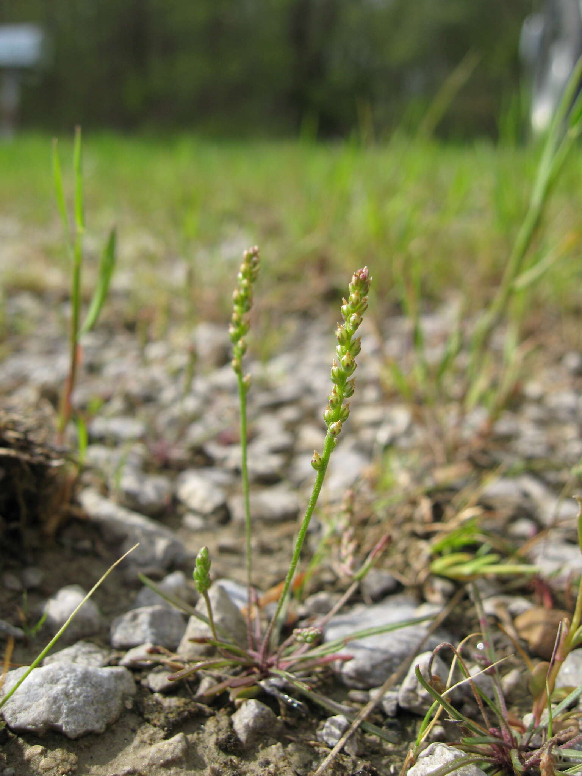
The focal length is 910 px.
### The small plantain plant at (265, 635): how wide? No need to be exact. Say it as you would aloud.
two inches

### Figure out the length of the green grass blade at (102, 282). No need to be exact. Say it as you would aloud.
one inch

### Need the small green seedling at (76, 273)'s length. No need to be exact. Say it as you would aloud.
three inches

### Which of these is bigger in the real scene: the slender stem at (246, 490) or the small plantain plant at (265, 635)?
the small plantain plant

